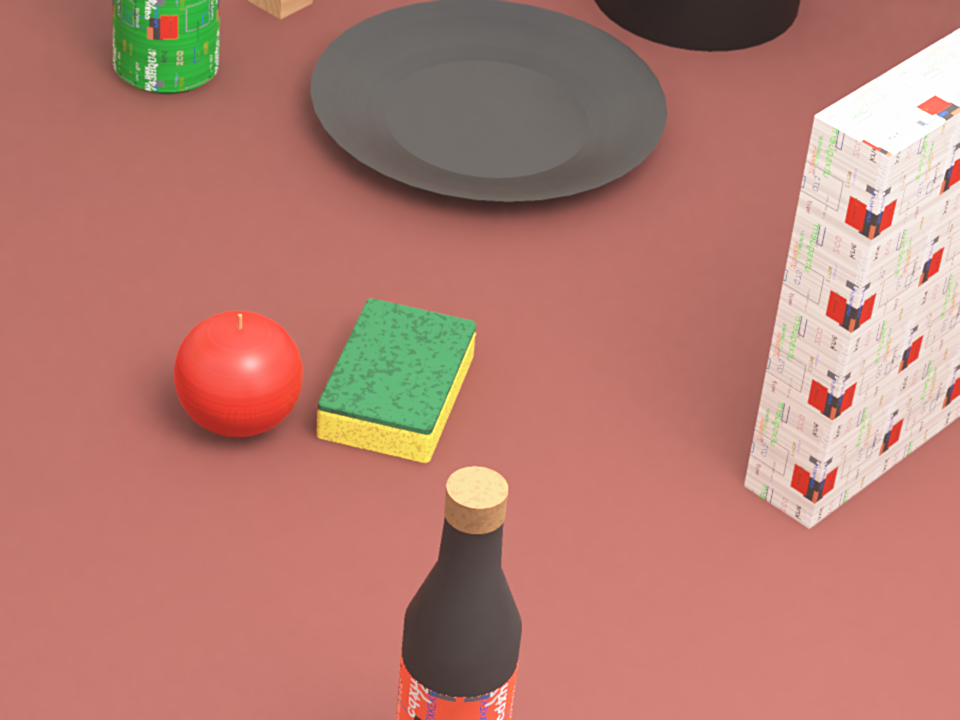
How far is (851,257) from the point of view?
1511 millimetres

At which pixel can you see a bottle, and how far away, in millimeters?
(463, 614), 1324 millimeters

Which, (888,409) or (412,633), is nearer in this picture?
(412,633)

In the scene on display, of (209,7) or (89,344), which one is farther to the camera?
(209,7)

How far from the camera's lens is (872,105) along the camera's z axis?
149.5 cm

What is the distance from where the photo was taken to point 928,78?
59.86 inches

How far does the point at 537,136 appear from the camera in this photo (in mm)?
1929

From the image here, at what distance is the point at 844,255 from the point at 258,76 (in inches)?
23.74

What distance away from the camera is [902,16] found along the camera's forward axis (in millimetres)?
2102

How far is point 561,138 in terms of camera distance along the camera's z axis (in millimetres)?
1929

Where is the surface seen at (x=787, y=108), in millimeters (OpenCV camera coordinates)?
(228, -187, 1989)

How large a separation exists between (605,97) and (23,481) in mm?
573

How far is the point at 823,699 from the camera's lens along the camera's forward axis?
1.526 metres

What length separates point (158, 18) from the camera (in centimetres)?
189.2

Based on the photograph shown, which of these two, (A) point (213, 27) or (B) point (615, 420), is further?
(A) point (213, 27)

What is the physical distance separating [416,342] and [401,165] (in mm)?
216

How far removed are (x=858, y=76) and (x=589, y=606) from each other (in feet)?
2.052

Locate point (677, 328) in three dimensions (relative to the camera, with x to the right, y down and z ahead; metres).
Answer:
(0.131, -0.021, 1.777)
